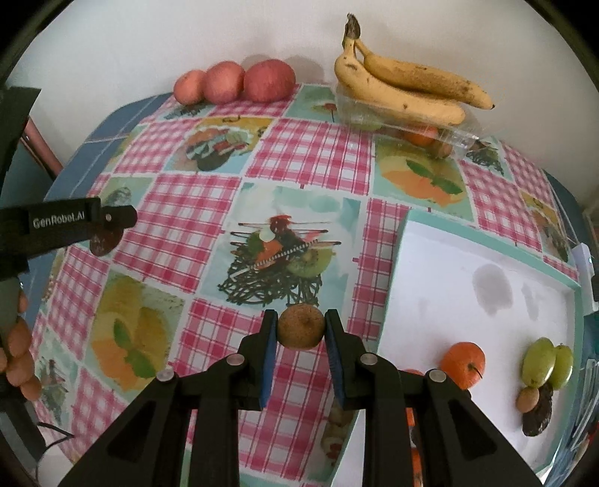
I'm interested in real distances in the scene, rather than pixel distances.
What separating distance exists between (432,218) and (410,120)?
0.119m

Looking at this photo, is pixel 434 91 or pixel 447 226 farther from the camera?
pixel 434 91

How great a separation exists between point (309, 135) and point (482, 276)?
23.9 cm

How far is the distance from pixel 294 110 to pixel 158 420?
1.148ft

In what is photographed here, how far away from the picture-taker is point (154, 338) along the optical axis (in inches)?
6.35

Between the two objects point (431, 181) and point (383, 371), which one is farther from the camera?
point (431, 181)

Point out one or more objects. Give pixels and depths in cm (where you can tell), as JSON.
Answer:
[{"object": "kiwi", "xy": [301, 327], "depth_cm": 10.9}, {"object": "white tray", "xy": [487, 240], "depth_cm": 15.2}, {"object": "clear box", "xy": [431, 131]}, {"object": "bananas", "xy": [408, 88], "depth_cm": 20.0}, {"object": "dark fruit", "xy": [539, 410]}]

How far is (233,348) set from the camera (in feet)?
0.519

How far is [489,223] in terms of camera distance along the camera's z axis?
181mm

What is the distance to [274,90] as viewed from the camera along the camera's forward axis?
0.881ft

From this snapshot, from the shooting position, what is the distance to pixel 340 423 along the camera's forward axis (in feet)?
0.433

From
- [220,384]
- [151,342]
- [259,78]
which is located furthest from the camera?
[259,78]

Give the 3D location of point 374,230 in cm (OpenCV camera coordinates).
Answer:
(6.6, -2.3, 19.0)

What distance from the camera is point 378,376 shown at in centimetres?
6.7

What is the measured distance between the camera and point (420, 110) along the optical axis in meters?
0.183

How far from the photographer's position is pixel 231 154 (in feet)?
0.781

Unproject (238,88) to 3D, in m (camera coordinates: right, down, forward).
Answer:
(-0.095, -0.268, 0.283)

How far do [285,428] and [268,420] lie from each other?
0.013 m
